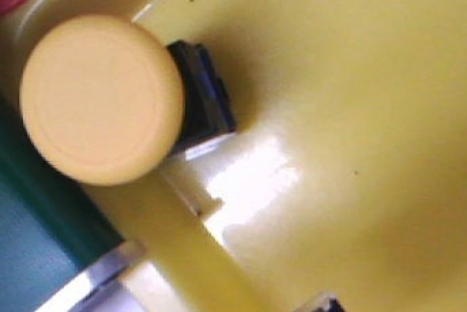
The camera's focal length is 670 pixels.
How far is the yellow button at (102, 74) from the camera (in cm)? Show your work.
True size ≈ 3.9 cm
Edge pixels: (102, 15), (102, 184)
Apparent size = 184 − 15 = 169 px
Depth = focal length × true size ÷ apparent size = 670 × 3.9 ÷ 169 = 15.5 cm
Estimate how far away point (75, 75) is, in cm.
15.5
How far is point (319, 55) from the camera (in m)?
0.23
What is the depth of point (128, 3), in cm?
22.6
